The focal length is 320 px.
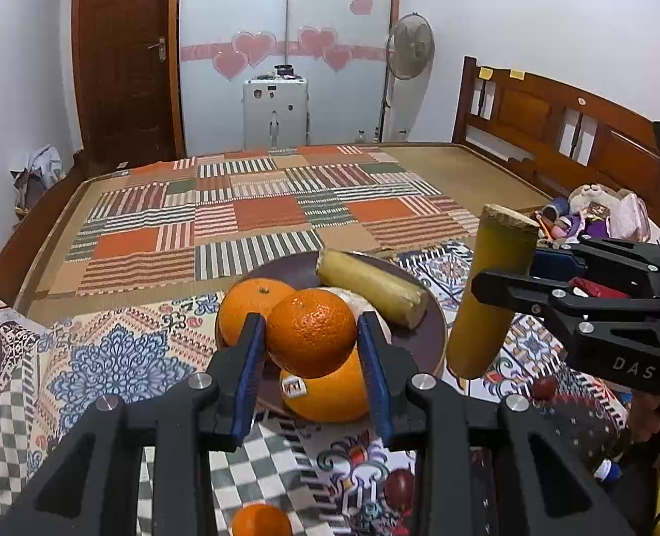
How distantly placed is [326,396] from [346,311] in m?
0.073

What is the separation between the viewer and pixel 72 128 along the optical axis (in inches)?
69.40

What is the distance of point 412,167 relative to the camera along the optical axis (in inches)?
47.31

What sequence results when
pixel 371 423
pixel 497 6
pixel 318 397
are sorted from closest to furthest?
1. pixel 318 397
2. pixel 371 423
3. pixel 497 6

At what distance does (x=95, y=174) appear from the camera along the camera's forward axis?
82.32 inches

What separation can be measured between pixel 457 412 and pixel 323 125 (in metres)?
2.250

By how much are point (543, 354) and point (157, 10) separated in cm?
279.8

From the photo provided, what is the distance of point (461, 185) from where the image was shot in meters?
1.106

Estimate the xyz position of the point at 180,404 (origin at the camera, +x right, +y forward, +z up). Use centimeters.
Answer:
(-3.7, 6.9, -3.5)

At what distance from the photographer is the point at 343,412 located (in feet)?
0.571

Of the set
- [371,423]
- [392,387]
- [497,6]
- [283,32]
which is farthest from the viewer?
[283,32]

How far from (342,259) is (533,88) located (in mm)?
1414

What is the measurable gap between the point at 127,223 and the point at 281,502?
83.6cm

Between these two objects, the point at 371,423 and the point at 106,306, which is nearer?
the point at 371,423

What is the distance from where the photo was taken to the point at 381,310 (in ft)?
0.882

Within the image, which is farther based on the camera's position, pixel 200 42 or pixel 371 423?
pixel 200 42

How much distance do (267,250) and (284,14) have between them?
1.749 meters

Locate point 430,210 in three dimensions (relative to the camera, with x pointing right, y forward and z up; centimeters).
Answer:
(29.8, 90.0, 16.6)

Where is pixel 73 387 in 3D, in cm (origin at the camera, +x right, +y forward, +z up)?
(-21.9, 19.4, -11.1)

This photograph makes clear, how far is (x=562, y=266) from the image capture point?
150mm

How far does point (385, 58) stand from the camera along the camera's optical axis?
1905mm

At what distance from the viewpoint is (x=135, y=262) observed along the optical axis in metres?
0.618

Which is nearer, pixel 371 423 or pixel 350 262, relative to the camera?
pixel 371 423
